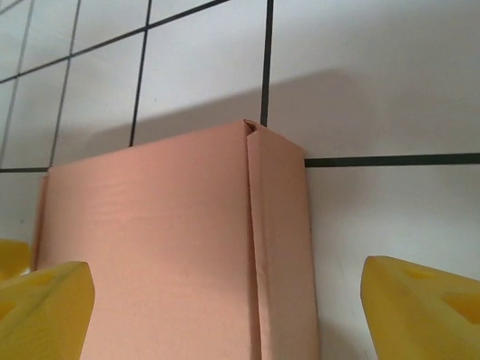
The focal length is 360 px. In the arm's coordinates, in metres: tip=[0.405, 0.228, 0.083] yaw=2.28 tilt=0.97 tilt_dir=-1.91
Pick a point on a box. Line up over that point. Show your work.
Box: at (188, 225)
Going straight down, the gripper lands at: (292, 275)
Offset right in the picture ≈ -0.037 m
Offset up in the picture ≈ 0.018 m
Picture right, in the arm's axes = (cos(yaw), sin(yaw)) = (cos(2.28), sin(2.28)) = (-0.651, 0.759)
Picture up, in the arm's axes = (-sin(yaw), cos(yaw)) = (-0.759, -0.651)
Move = offset right × picture right + offset up × picture up = -0.037 × (-0.651, 0.759) + 0.018 × (-0.759, -0.651) = (0.010, -0.040) m
New position = tip + move = (0.405, 0.228) + (0.010, -0.040) = (0.415, 0.188) m
Distance to move = √(0.010² + (-0.040)²) = 0.041 m
Lined up already (within 0.02 m)? 0.041 ≥ 0.02, so no
